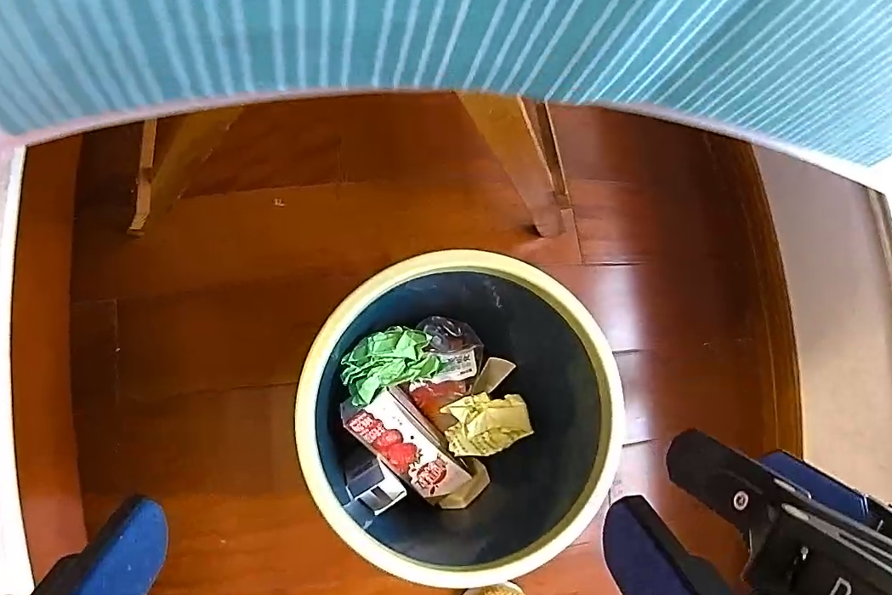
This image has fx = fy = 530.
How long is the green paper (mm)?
82 mm
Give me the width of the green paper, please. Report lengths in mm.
45 mm
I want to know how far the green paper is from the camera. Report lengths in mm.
430 mm
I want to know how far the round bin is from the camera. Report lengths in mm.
423 mm
